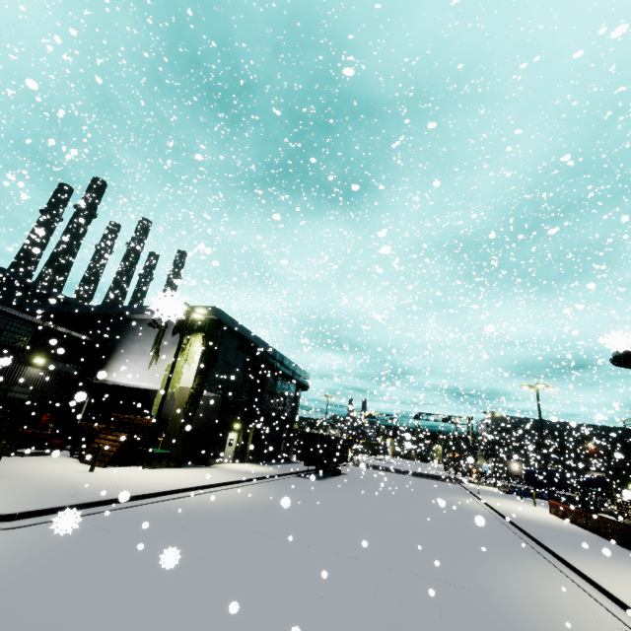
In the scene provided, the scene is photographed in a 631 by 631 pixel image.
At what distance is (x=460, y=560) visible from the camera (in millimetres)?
10766

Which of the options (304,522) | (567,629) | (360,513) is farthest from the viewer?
(360,513)

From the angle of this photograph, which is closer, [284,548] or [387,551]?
[284,548]

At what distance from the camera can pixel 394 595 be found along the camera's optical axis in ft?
24.3

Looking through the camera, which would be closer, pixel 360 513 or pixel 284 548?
pixel 284 548

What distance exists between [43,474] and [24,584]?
960 cm

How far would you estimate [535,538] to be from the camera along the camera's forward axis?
14633mm

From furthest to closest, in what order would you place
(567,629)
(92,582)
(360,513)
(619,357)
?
(619,357) > (360,513) > (567,629) > (92,582)

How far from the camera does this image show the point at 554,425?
76.9 meters

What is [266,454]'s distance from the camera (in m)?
33.3

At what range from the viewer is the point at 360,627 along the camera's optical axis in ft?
19.4

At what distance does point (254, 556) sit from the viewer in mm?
8516

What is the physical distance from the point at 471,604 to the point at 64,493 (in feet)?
41.9

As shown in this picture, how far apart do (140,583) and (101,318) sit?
81.5ft

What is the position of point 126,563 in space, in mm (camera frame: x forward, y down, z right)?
(7074, 5560, -4233)

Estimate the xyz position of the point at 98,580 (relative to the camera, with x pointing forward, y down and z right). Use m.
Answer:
(6.22, 5.22, -4.29)

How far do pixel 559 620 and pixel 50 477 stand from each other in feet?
56.5

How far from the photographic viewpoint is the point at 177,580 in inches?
263

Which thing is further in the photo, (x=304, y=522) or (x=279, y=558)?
(x=304, y=522)

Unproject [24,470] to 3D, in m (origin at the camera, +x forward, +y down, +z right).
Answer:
(13.91, 6.85, -12.85)

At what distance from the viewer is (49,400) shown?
21750 millimetres

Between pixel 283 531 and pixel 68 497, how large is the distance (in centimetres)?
723

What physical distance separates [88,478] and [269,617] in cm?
1182
